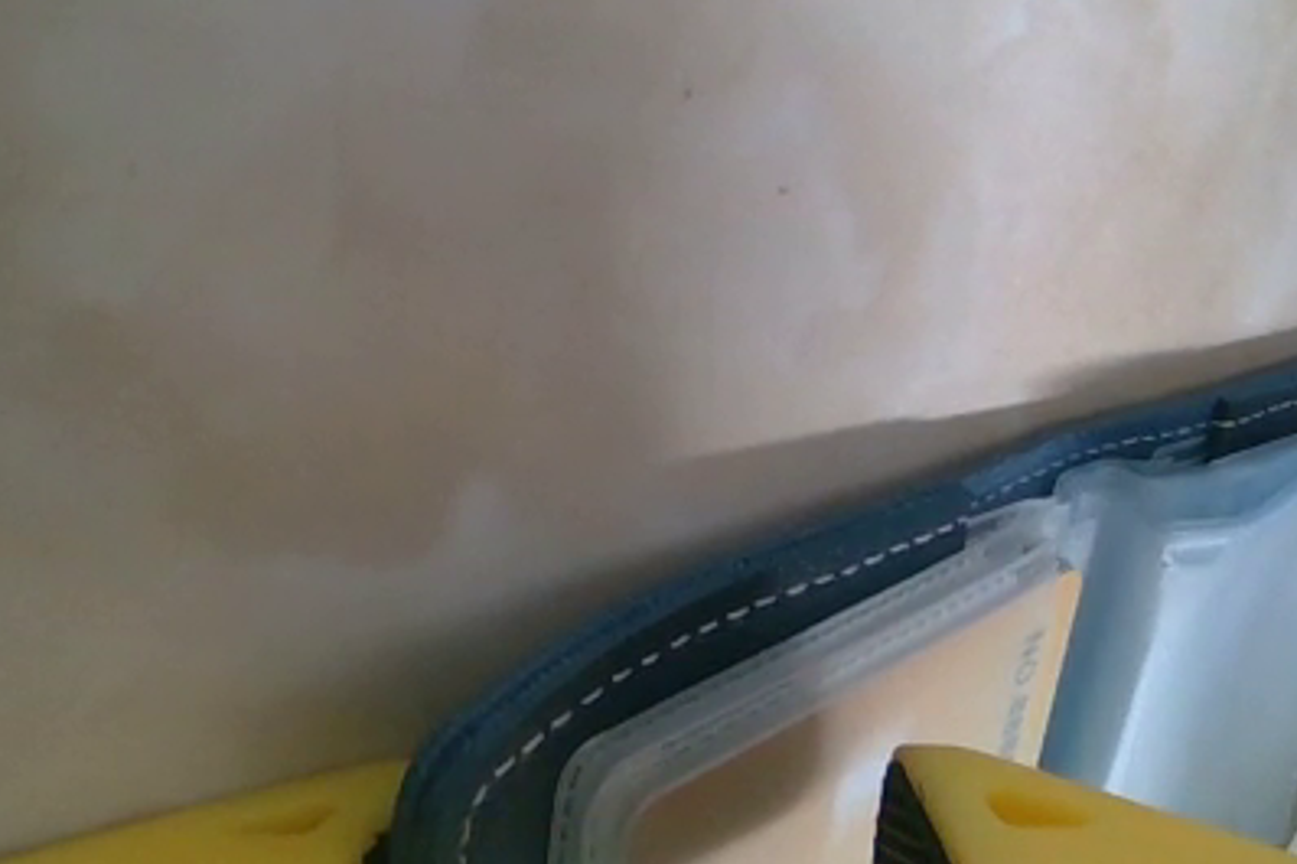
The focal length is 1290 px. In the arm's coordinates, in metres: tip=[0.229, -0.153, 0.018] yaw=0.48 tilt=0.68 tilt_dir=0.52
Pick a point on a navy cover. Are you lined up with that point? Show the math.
Navy cover: pixel (699, 634)
Where the gripper would land, going straight down: (654, 801)
Gap right in the image ≈ 0.004 m
Gap up in the image ≈ 0.014 m
Image right, in the arm's axes = (cos(yaw), sin(yaw)) = (cos(0.48), sin(0.48)) = (0.887, 0.462)
Image up, in the arm's axes = (-sin(yaw), cos(yaw)) = (-0.462, 0.887)
Move = gap right × image right + gap up × image up = 0.004 × (0.887, 0.462) + 0.014 × (-0.462, 0.887) = (-0.003, 0.014) m
Goal = tip + move = (0.229, -0.153) + (-0.003, 0.014) = (0.226, -0.139) m
Distance to move = √((-0.003)² + 0.014²) = 0.014 m
Lined up (within 0.02 m)? 0.014 < 0.02, so yes
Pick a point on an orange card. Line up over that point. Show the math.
Orange card: pixel (764, 846)
Where the gripper would land, going straight down: (654, 801)
Gap right in the image ≈ 0.008 m
Gap up in the image ≈ -0.005 m
Image right, in the arm's axes = (cos(yaw), sin(yaw)) = (cos(0.48), sin(0.48)) = (0.887, 0.462)
Image up, in the arm's axes = (-sin(yaw), cos(yaw)) = (-0.462, 0.887)
Move = gap right × image right + gap up × image up = 0.008 × (0.887, 0.462) + (-0.005) × (-0.462, 0.887) = (0.009, -0.001) m
Goal = tip + move = (0.229, -0.153) + (0.009, -0.001) = (0.238, -0.154) m
Distance to move = √(0.009² + (-0.001)²) = 0.009 m
Lined up already (within 0.02 m)? 0.009 < 0.02, so yes
